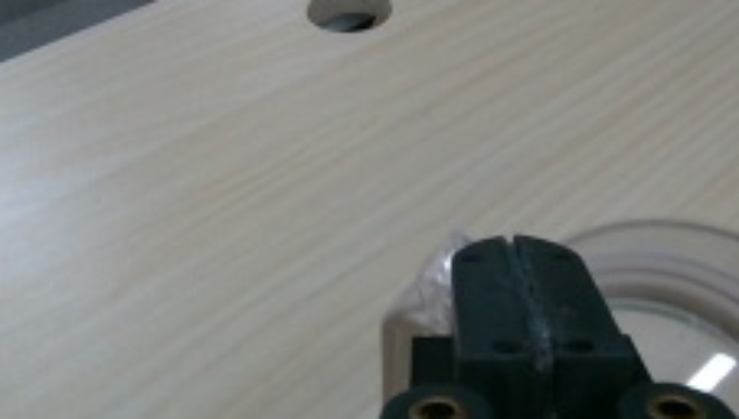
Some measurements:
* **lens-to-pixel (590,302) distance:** 9.4 cm
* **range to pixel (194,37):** 42.6 cm
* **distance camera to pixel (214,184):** 33.8 cm
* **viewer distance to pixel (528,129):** 35.2 cm
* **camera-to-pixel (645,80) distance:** 37.0 cm
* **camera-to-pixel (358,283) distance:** 29.3 cm
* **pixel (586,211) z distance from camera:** 31.2 cm
